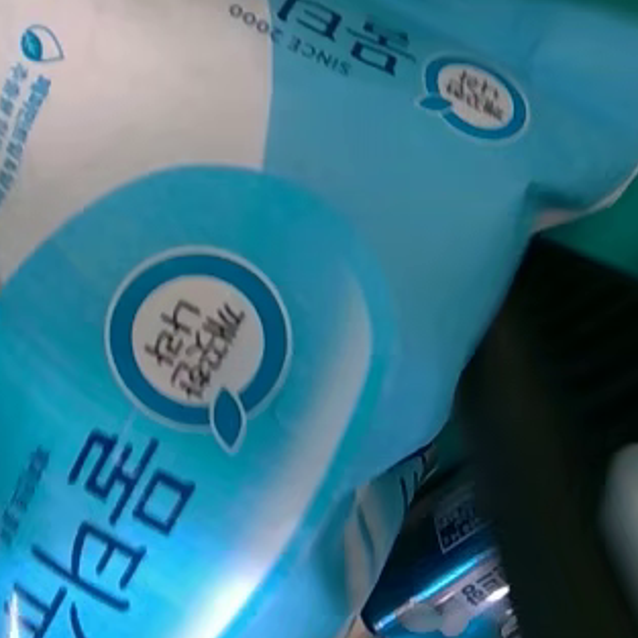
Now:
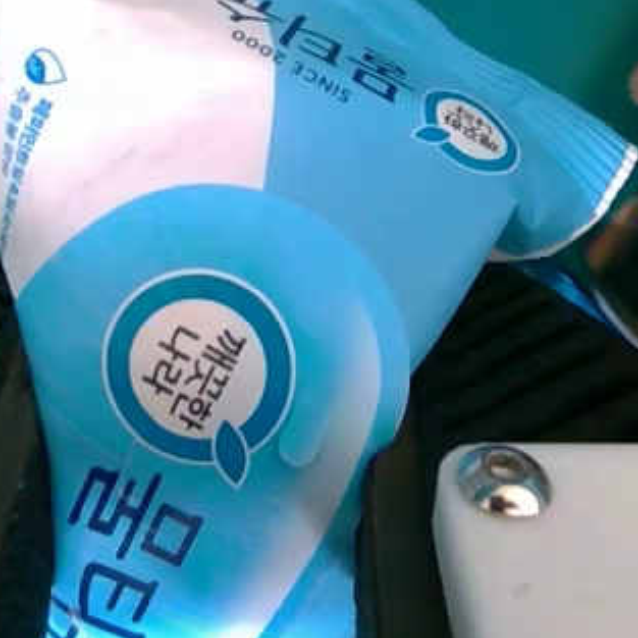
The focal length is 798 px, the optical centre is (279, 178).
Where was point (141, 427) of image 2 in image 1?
moved
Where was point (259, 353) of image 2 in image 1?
moved
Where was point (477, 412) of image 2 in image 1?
on the gripper
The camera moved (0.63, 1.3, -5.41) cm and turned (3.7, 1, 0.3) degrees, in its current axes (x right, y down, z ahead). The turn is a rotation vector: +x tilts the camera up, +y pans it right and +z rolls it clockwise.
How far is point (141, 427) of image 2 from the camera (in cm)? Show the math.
In image 1: it moved, so can't triangulate
Estimated depth ≈ 8.8 cm
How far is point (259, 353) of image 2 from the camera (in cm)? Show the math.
In image 1: it moved, so can't triangulate
Estimated depth ≈ 8.5 cm
